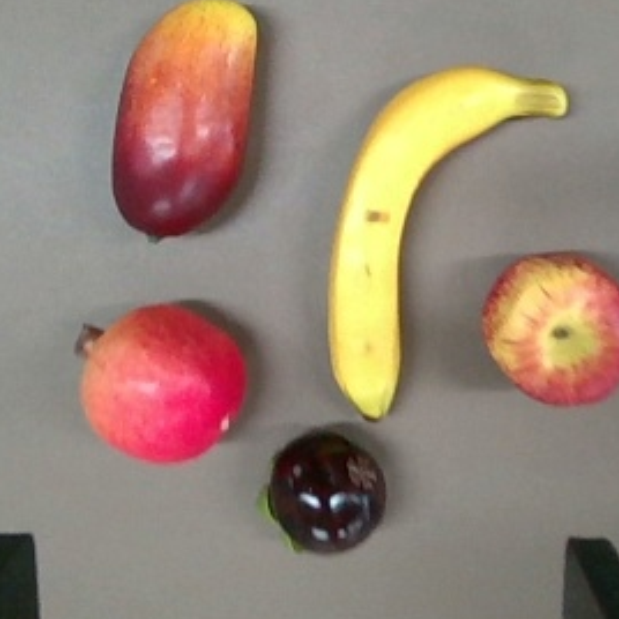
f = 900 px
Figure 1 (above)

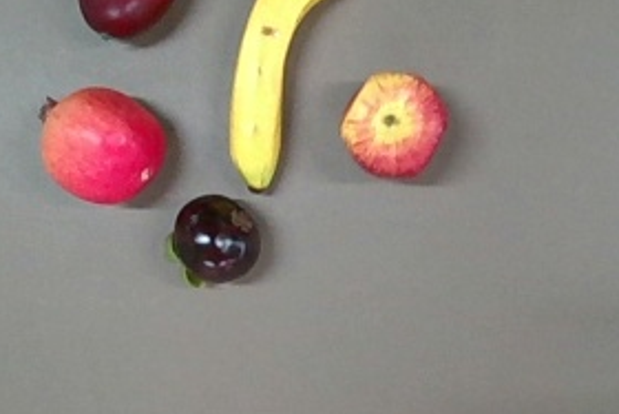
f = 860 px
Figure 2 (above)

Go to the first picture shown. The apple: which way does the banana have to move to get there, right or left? right
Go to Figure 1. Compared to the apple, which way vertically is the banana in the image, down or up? up
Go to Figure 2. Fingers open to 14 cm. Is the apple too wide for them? no
